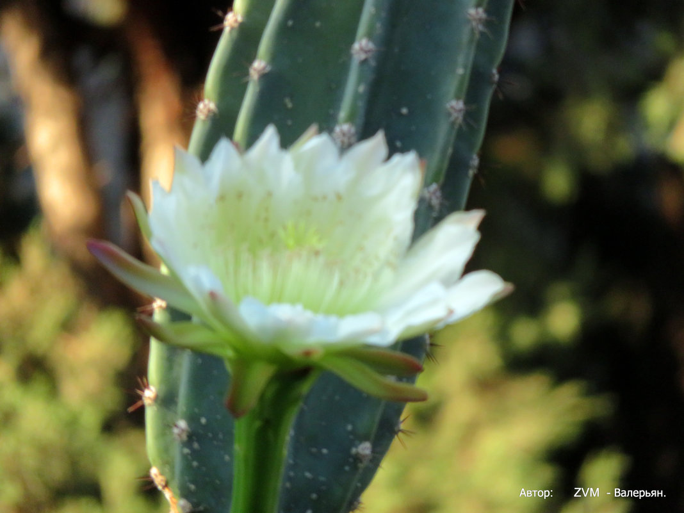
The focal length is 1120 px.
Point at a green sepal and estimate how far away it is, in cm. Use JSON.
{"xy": [142, 276], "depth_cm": 34.3}
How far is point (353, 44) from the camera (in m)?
0.508
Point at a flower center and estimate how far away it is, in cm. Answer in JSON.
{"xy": [298, 271], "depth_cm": 36.4}
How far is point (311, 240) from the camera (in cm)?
36.2
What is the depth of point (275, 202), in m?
0.357
